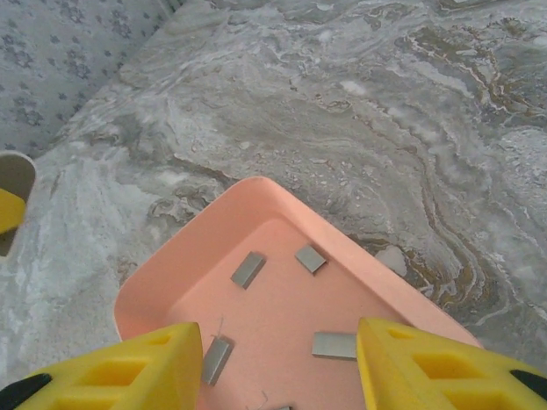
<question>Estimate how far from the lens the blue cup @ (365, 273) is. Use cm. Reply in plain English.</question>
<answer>No blue cup in view, so I can't say.</answer>
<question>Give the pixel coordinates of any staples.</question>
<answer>(248, 269)</answer>
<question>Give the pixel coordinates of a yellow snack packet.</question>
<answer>I can't answer that: there isn't a yellow snack packet in the photo.</answer>
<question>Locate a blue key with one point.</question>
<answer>I can't find the blue key in this picture.</answer>
